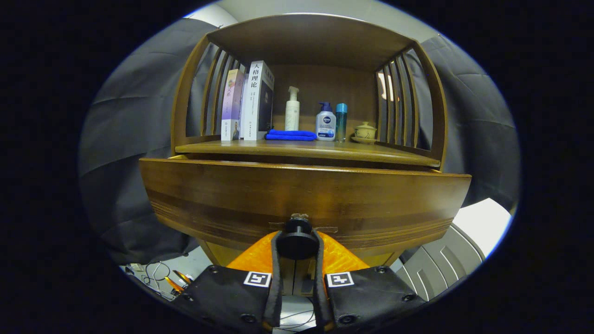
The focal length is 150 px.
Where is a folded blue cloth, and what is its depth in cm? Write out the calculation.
Location: (291, 135)
Opposite edges: (266, 134), (316, 135)
Size in the image = √((316 - 266)² + (135 - 134)²) = 50 px
True size ≈ 14.0 cm
Distance = focal length × true size / size in the image = 150 × 14.0 / 50 = 42.0 cm
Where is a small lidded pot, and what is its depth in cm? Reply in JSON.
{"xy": [365, 131], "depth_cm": 46.0}
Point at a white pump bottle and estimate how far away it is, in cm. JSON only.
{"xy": [292, 110], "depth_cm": 44.4}
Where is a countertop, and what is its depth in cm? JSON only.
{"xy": [306, 149], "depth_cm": 23.6}
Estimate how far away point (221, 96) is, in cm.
35.0
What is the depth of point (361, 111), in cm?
53.0
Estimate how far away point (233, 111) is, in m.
0.353
